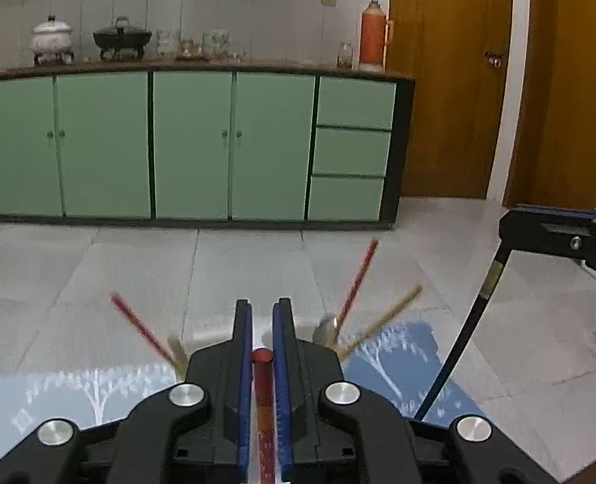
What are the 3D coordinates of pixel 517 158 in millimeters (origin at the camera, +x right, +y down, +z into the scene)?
(1472, -515, 2520)

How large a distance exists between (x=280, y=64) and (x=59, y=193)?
1.22 meters

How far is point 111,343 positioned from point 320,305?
0.74 meters

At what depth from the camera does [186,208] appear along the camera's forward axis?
1952 mm

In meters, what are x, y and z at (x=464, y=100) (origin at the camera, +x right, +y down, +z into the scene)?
(1.077, -0.876, 2.455)

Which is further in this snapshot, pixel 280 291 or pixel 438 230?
pixel 438 230

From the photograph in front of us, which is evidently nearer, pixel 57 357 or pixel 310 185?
pixel 57 357

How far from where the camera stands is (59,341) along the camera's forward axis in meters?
1.18

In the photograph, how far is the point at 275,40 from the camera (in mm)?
2138

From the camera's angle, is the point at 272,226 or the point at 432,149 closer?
the point at 272,226

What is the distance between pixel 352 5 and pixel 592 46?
144.4 cm

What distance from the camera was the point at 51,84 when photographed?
158.0cm

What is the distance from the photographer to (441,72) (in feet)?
7.73

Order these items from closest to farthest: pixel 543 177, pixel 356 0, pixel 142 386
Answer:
pixel 142 386, pixel 356 0, pixel 543 177

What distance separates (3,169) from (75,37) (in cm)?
85.4

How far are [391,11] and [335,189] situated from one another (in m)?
1.14

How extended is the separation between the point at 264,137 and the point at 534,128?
1839 millimetres

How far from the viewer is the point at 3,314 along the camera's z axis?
4.013ft

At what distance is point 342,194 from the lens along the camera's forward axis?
202.1 centimetres

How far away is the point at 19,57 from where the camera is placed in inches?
75.17

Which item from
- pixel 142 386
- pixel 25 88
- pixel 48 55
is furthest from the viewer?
pixel 48 55

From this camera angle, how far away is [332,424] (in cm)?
7.9

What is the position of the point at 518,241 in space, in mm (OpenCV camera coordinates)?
(100, 2, 173)
